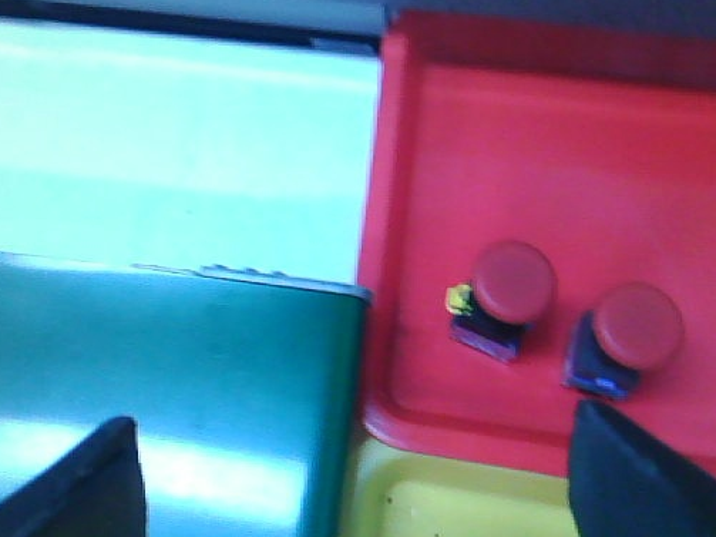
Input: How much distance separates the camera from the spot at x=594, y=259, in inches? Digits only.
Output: 15.4
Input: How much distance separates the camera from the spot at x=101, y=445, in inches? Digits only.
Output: 3.9
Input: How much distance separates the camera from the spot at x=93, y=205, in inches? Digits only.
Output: 16.3
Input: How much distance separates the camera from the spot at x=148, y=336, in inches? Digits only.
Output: 12.3
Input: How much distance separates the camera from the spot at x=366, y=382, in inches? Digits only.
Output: 13.4
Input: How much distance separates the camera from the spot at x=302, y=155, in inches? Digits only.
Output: 16.5
